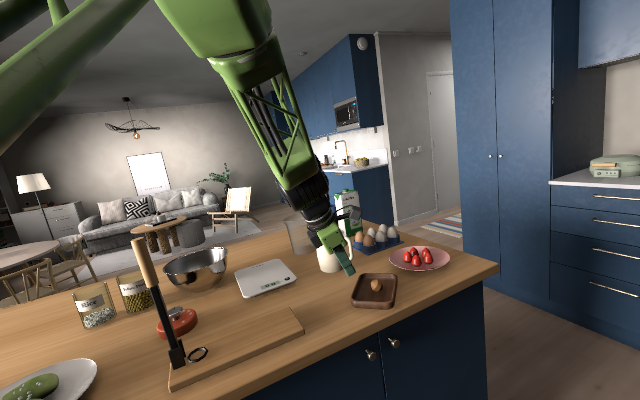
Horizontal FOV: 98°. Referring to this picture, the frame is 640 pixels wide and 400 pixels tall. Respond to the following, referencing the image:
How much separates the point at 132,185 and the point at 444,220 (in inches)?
234.62

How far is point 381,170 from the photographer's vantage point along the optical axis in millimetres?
3845

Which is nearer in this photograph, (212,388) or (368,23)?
(212,388)

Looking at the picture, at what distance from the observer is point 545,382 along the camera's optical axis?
1380mm

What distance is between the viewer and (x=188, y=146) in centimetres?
613.6

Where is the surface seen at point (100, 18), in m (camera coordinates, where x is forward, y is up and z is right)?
(0.096, 0.063, -0.076)

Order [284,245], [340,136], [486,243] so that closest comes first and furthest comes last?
[284,245]
[486,243]
[340,136]

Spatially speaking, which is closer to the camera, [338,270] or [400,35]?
[338,270]

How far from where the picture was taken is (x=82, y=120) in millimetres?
5332

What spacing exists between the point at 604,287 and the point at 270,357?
1.850 meters

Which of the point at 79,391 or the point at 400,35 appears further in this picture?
the point at 400,35

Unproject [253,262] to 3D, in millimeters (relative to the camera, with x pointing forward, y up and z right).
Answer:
(1104, -247, -263)

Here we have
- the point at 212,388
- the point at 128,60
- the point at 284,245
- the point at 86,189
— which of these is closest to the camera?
the point at 212,388

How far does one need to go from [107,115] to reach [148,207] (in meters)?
1.966

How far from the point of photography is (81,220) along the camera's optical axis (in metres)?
5.268

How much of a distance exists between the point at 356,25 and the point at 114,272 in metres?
4.541

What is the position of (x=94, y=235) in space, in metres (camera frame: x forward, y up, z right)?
(4.777, -0.607, -3.855)

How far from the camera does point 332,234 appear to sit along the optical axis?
0.592 m

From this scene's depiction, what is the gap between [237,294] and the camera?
2.850 feet

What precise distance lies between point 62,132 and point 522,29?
7001mm

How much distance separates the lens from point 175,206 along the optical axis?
565.3cm

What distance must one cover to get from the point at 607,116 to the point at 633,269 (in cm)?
100.7

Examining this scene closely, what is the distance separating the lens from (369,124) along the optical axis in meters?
3.680
